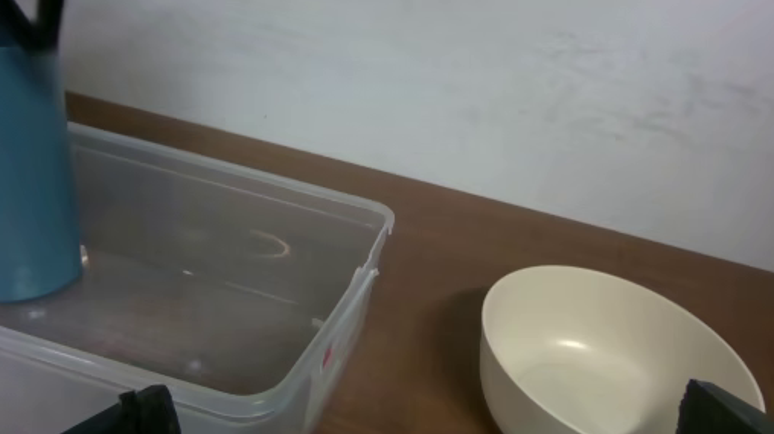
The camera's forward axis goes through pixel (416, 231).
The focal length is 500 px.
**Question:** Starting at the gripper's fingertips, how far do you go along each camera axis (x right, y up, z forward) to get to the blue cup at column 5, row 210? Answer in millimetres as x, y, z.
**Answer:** (-246, 47, 199)

